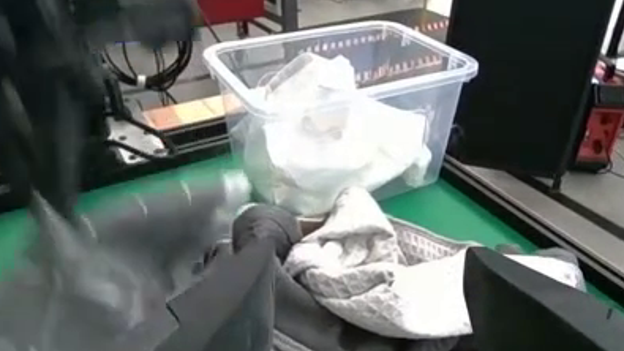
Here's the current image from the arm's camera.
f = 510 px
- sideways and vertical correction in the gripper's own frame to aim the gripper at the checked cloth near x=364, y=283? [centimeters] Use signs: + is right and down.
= (1.1, 10.3)
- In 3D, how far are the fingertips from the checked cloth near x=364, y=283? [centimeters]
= 18.5
